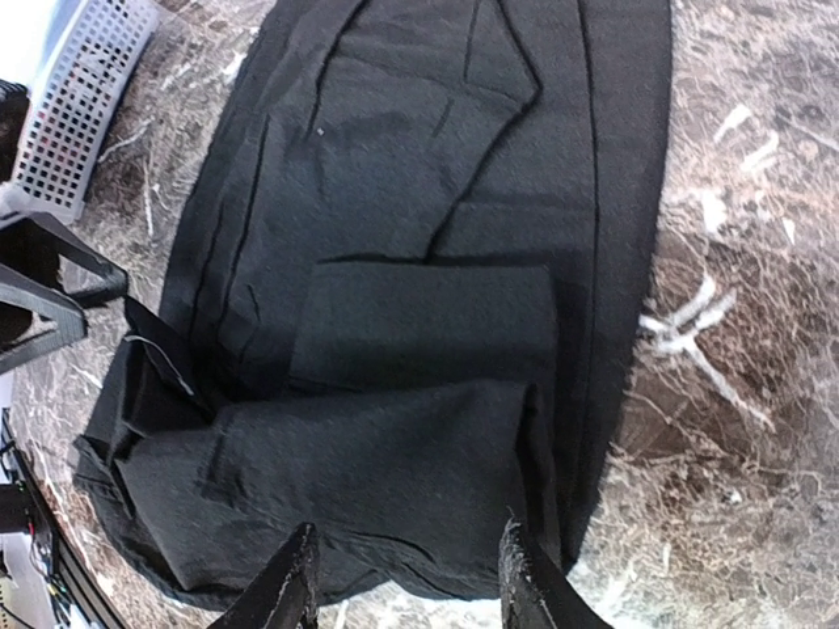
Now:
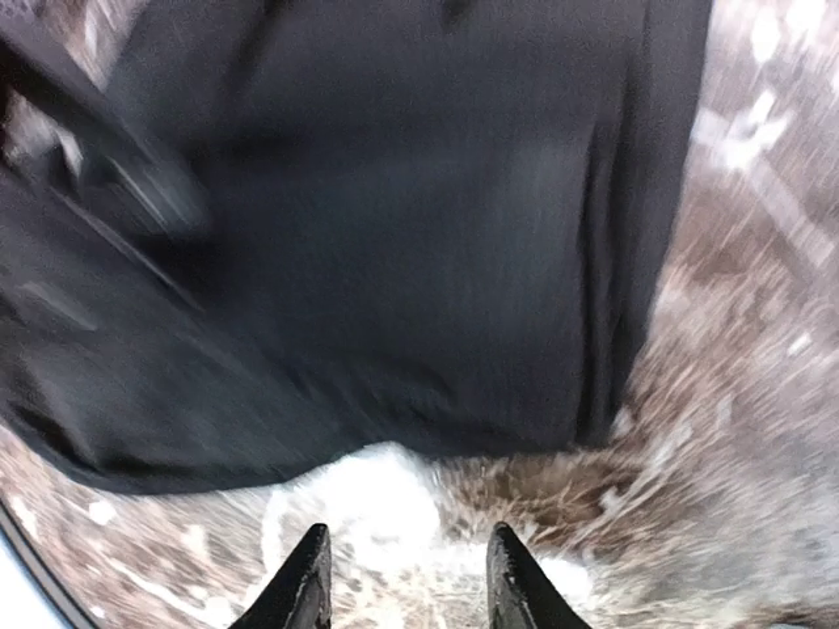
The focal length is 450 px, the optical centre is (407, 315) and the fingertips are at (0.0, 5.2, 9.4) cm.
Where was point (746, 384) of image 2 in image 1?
[682, 537]
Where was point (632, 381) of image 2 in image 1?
[586, 541]
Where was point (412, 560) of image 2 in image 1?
out of view
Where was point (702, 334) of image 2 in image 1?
[642, 504]
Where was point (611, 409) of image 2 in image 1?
[568, 561]
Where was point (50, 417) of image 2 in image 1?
[157, 550]
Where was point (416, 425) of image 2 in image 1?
[411, 575]
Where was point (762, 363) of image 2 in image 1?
[696, 520]
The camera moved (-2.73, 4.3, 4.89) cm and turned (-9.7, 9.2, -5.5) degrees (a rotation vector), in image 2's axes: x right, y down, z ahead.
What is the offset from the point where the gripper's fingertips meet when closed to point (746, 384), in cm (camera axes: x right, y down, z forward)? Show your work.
Same point in image 1: (682, 537)
Lens distortion: too large to triangulate
Estimated depth ≈ 10.0 cm
Right of the camera ≈ 9.5 cm
Down from the camera ≈ 1.9 cm
Offset = (right, down, depth) - fingertips = (9.5, 1.9, 10.0) - (0.0, 5.2, 9.4) = (9.5, -3.3, 0.6) cm
Would closing now pinch that exact spot? no
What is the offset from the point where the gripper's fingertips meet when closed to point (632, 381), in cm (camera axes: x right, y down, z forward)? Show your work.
Same point in image 1: (586, 541)
Lens distortion: large, but it has little effect on this depth
Corrected for the turn = (586, 541) rotated by (9.7, -9.2, 5.5) degrees = (482, 456)
Parallax in x = 482 - 632 = -150 px
Pixels from centre = 482 - 407 = 75 px
Depth = (focal length * move right - pixels from centre * move ahead) / parallax = (450 * (-2.73) - 75 * 4.89) / (-150) = (-1228.5 - 366.75) / (-150) = -1595.25 / (-150) = 10.6 cm
Right of the camera ≈ 5.8 cm
Down from the camera ≈ 1.7 cm
Offset = (right, down, depth) - fingertips = (5.8, 1.7, 10.6) - (0.0, 5.2, 9.4) = (5.8, -3.5, 1.2) cm
Would closing now pinch that exact spot? no
